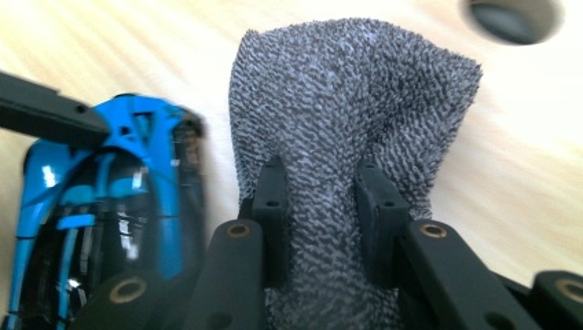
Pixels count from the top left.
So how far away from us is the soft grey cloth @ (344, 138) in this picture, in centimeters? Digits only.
8
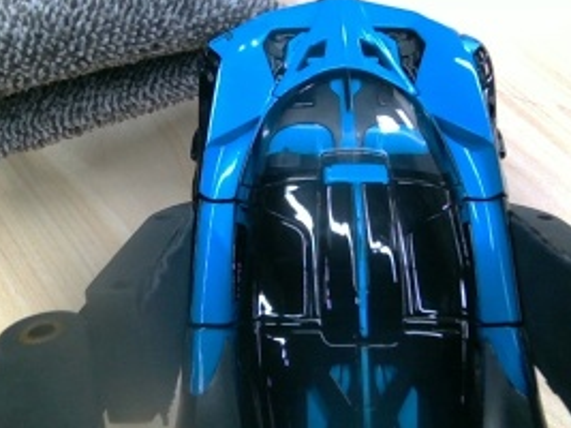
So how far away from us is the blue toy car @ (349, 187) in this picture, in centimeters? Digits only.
8
